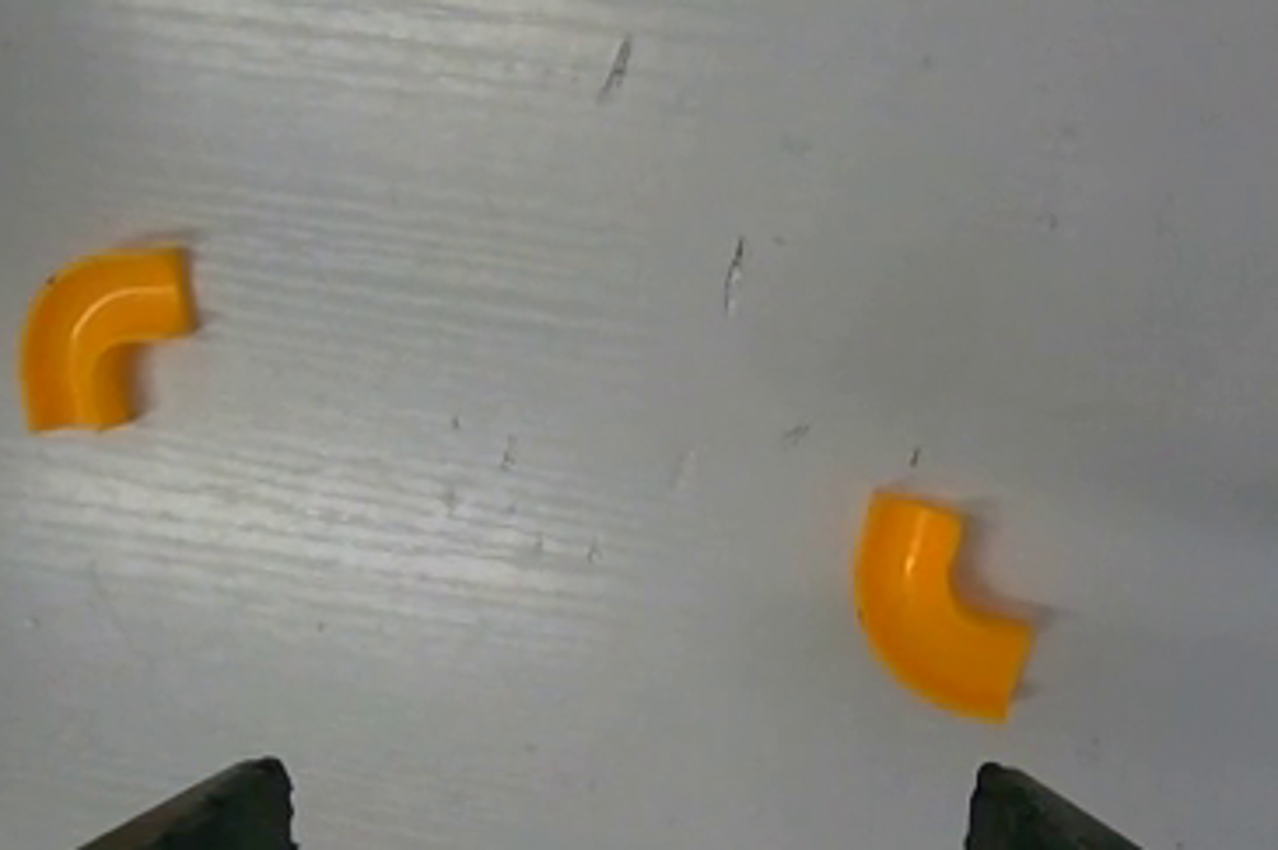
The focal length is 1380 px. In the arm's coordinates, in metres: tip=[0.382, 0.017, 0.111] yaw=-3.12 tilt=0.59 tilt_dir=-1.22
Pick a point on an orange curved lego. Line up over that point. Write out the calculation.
Orange curved lego: at (961, 652)
Going straight down, the gripper lands at: (768, 560)
Error right in the picture ≈ 0.034 m
Error up in the picture ≈ -0.013 m
Picture right, in the arm's axes = (cos(yaw), sin(yaw)) = (cos(-3.12), sin(-3.12)) = (-1.000, -0.022)
Picture up, in the arm's axes = (-sin(yaw), cos(yaw)) = (0.022, -1.000)
Move = error right · picture right + error up · picture up = 0.034 · (-1.000, -0.022) + (-0.013) · (0.022, -1.000) = (-0.034, 0.012) m
Target = tip + move = (0.382, 0.017) + (-0.034, 0.012) = (0.348, 0.029) m
Length of the move = √((-0.034)² + 0.012²) = 0.036 m
Lined up before moving (within 0.02 m)? 0.036 ≥ 0.02, so no
